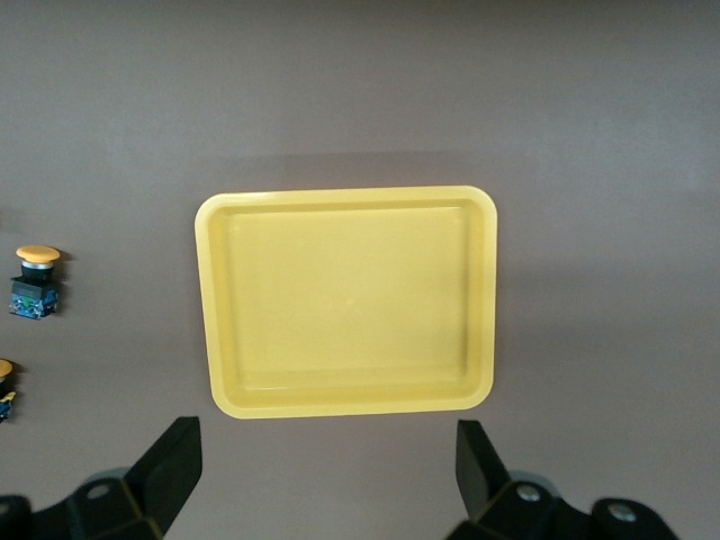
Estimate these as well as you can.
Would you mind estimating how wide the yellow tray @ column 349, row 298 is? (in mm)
Approx. 329 millimeters
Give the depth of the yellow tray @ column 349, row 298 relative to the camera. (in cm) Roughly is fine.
Approx. 52 centimeters
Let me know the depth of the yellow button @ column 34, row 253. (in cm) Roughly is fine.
Approx. 48 centimeters
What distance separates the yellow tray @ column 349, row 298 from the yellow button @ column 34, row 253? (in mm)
Approx. 356 millimeters
